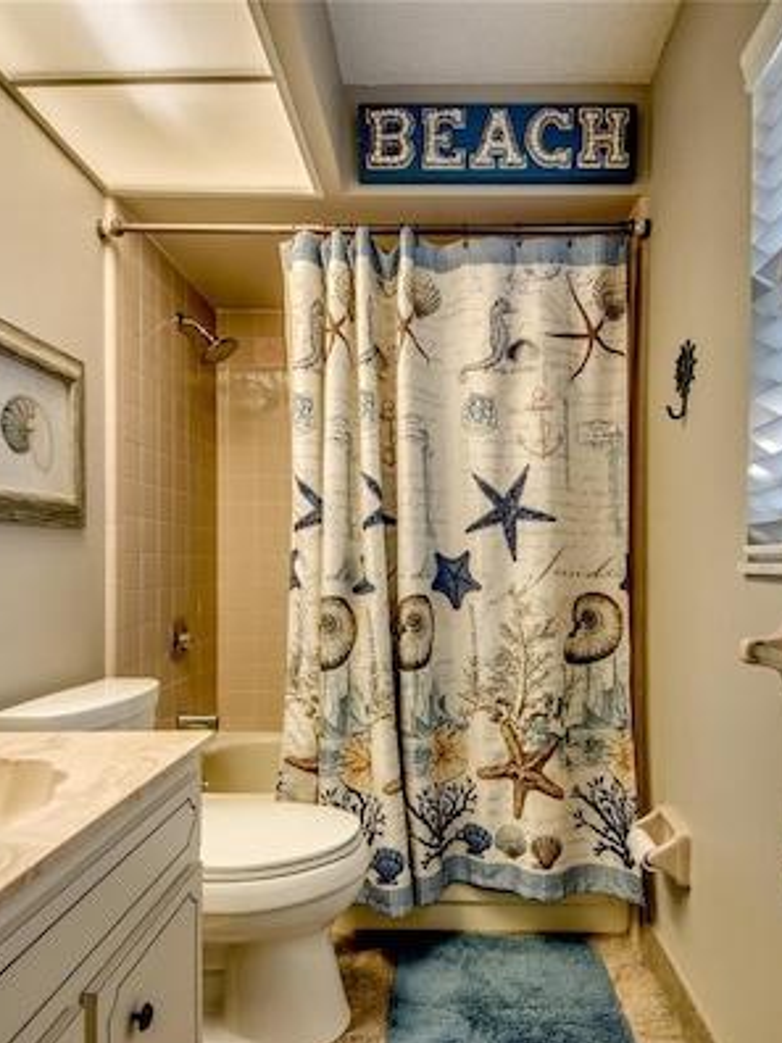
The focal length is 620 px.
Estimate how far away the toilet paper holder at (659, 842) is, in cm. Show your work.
Edge pixels: (666, 805), (666, 877)
Actual size: about 16.6 cm
Apparent size = 877 - 805 = 72 px
Depth = focal length * actual size / apparent size = 620 * 16.6 / 72 = 142.9 cm
